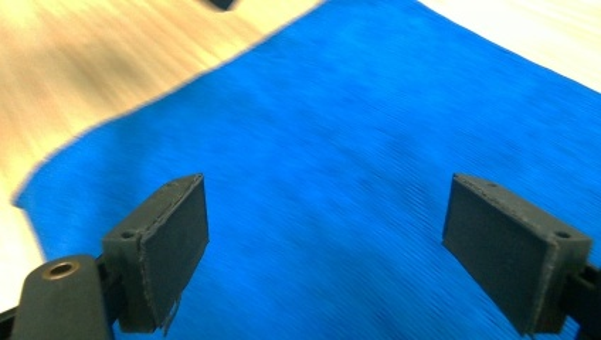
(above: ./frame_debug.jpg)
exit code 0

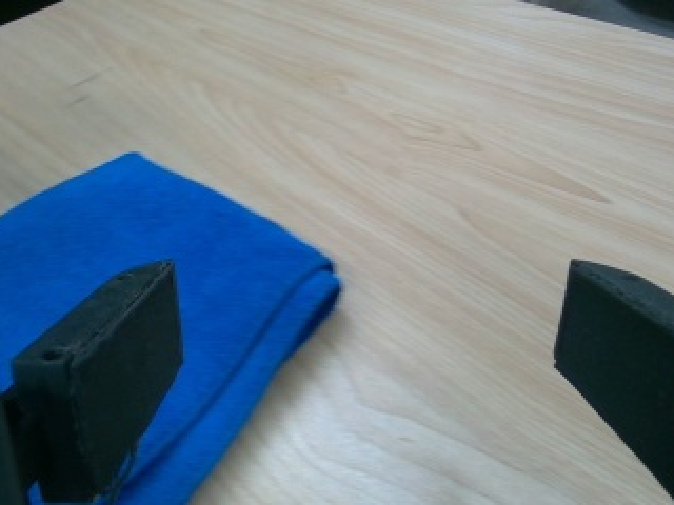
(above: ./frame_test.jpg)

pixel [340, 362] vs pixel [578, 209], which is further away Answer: Farther: pixel [578, 209]
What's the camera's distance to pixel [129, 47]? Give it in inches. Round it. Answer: About 14 inches.
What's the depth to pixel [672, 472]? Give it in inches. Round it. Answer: It's about 3 inches away.
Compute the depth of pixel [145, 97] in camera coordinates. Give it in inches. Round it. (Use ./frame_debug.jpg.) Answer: Maybe 8 inches.
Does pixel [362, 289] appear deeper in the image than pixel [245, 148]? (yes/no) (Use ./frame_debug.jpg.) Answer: No.
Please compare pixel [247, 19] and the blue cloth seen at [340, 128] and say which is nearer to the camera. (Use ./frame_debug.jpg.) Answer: The blue cloth seen at [340, 128], it seems.
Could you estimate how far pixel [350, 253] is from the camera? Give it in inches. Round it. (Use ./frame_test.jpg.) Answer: Approximately 9 inches.
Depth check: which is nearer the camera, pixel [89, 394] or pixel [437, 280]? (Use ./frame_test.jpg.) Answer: Should be pixel [89, 394].
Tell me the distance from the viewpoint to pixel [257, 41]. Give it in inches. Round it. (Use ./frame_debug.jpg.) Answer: Roughly 9 inches.
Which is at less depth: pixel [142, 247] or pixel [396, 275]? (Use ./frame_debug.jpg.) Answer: Going with pixel [142, 247].
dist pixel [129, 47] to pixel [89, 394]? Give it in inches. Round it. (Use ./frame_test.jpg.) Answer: About 15 inches.
